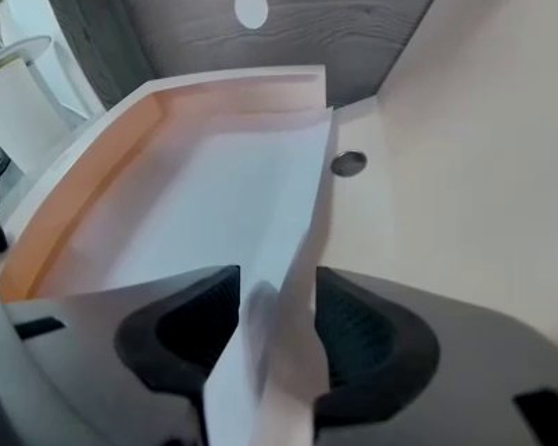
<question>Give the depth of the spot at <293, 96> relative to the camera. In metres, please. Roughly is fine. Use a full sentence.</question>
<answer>Seen from the camera, the spot at <293, 96> lies at a depth of 0.19 m.</answer>
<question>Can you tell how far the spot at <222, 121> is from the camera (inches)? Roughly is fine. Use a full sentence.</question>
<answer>The spot at <222, 121> lies at roughly 8 in from the camera.</answer>
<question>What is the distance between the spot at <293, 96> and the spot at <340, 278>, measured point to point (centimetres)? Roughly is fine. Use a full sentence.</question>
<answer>Measured point to point, the spot at <293, 96> and the spot at <340, 278> are 18 cm apart.</answer>
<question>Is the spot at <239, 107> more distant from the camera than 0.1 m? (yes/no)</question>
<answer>yes</answer>
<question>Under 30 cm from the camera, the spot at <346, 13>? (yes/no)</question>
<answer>yes</answer>
